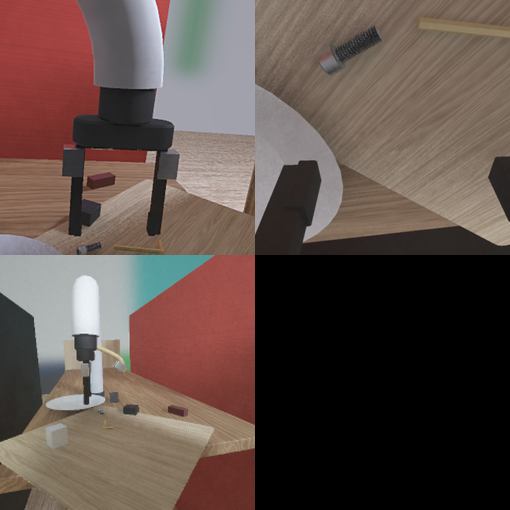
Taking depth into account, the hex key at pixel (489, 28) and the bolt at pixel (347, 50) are 79 mm apart.
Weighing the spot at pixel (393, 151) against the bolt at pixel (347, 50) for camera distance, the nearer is the bolt at pixel (347, 50).
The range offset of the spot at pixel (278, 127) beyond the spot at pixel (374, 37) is 32 mm.
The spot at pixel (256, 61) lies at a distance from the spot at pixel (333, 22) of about 53 mm.
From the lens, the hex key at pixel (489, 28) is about 138 mm away.
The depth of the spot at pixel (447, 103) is 174 mm.
